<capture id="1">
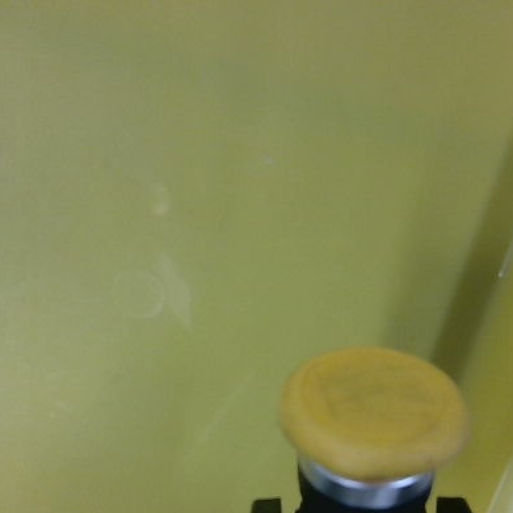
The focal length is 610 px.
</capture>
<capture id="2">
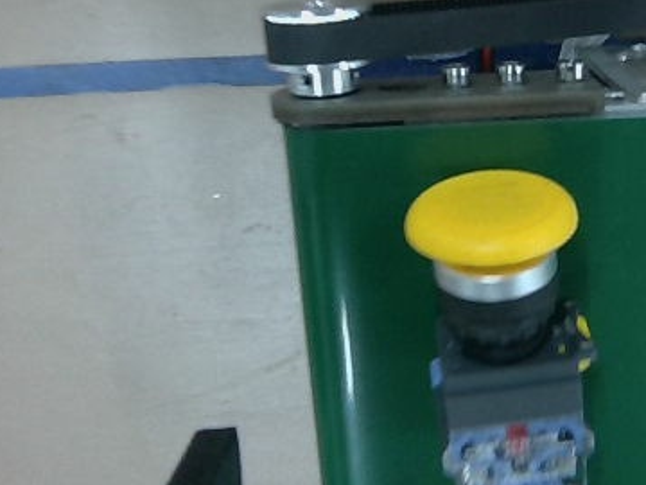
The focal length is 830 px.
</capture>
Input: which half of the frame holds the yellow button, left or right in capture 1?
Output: Right
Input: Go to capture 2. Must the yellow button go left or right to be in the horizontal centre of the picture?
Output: Left
